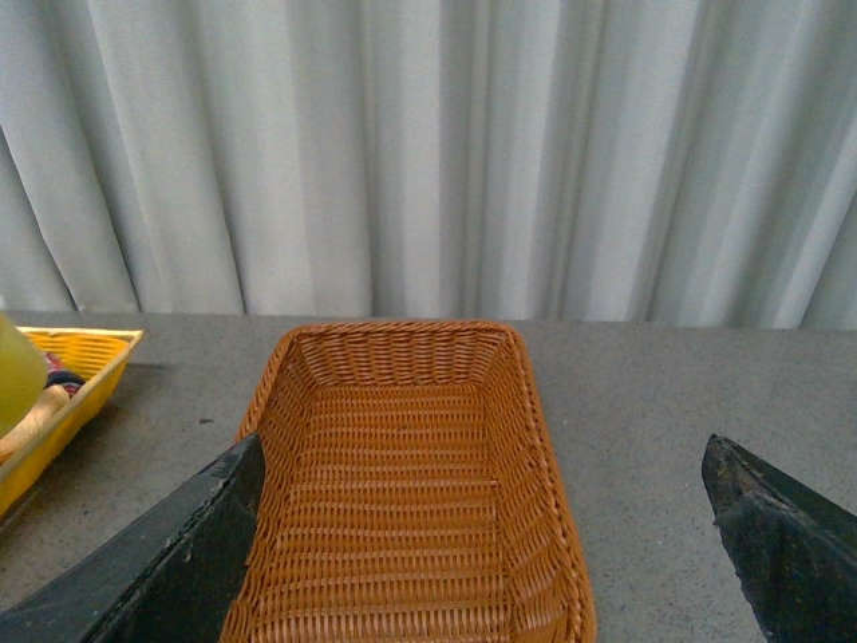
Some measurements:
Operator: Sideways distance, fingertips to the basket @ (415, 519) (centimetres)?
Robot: 1.9 left
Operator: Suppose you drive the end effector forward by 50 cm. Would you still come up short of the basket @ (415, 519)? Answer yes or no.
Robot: no
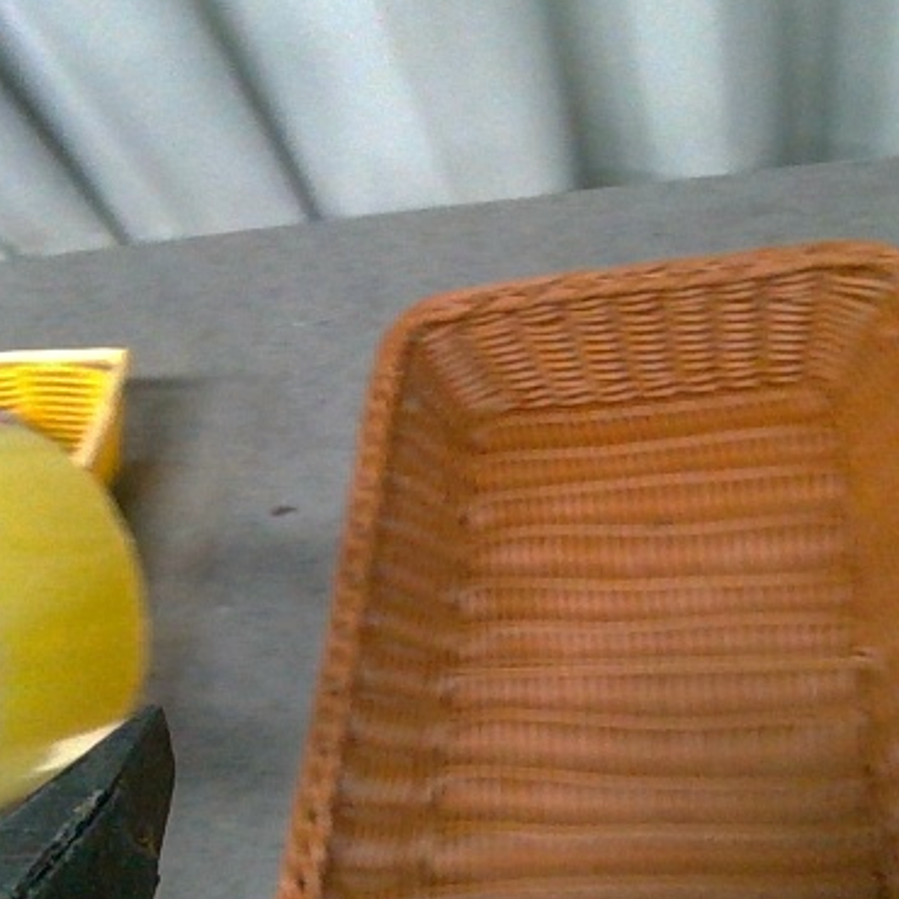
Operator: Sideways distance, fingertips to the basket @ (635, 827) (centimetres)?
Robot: 5.3 right
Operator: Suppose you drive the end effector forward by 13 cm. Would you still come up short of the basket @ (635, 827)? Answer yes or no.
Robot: yes
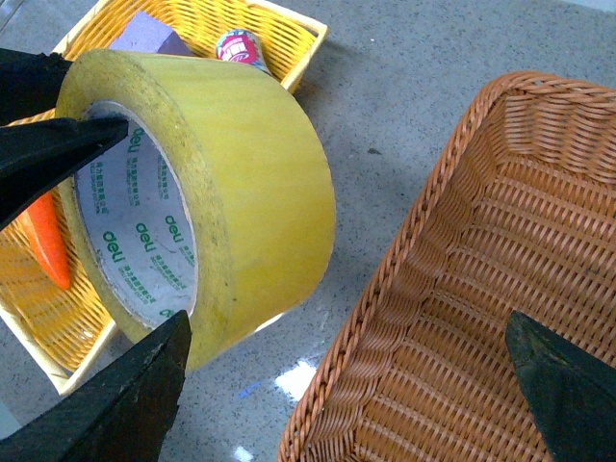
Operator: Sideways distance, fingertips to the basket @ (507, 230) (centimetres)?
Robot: 14.8 right
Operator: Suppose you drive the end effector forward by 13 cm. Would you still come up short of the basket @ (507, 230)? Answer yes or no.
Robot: yes
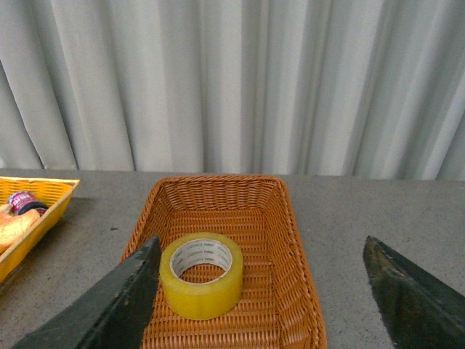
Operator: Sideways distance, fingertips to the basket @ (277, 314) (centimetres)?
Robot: 4.8 right
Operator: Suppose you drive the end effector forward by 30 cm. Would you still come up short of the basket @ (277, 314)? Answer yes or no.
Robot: no
